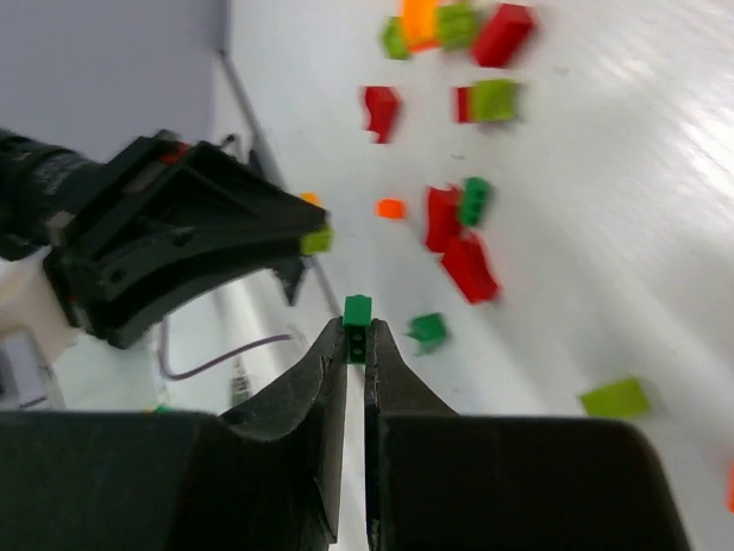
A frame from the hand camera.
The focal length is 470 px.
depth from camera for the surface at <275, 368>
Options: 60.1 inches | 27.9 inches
27.9 inches
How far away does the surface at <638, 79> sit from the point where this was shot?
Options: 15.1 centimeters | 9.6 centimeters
15.1 centimeters
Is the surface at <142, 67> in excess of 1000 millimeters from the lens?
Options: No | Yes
No
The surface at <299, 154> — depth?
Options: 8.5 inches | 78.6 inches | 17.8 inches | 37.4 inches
17.8 inches
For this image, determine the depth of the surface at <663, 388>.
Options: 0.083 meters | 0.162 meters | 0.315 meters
0.162 meters
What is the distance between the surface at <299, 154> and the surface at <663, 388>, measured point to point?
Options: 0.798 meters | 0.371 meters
0.371 meters
